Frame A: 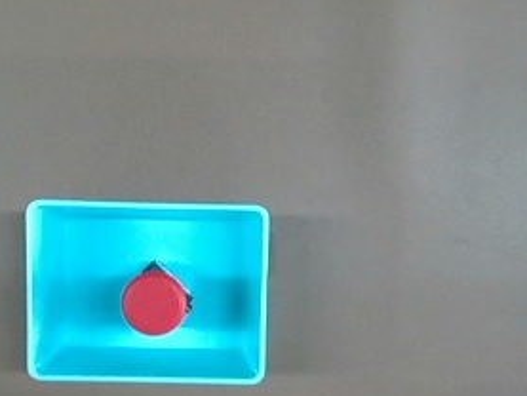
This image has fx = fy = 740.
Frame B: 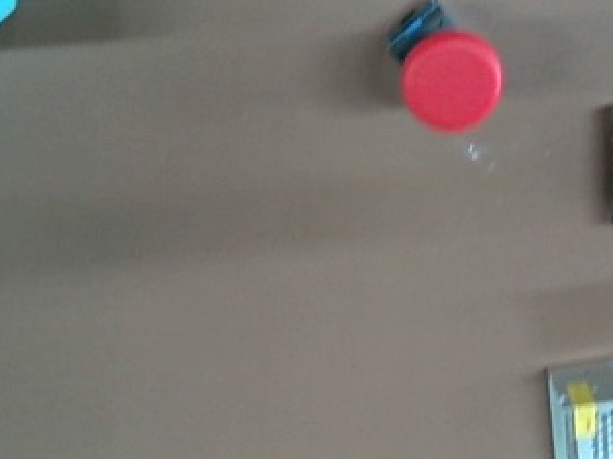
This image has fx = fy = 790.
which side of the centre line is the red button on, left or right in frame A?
left
